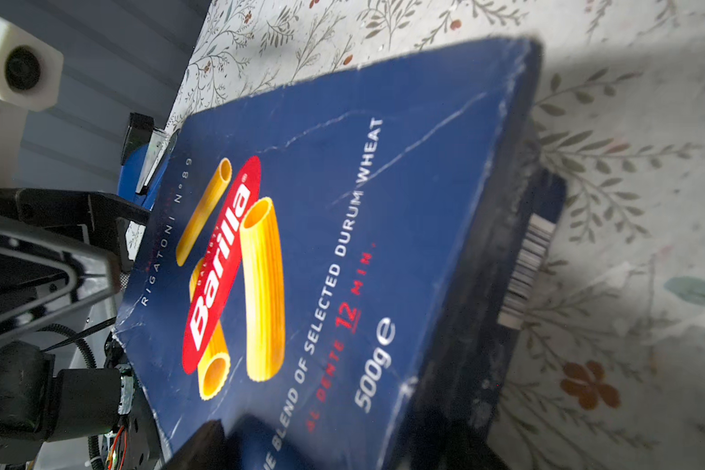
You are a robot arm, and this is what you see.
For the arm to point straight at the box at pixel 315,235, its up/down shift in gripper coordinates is 0.05 metres up.
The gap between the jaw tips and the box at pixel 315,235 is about 0.06 metres.
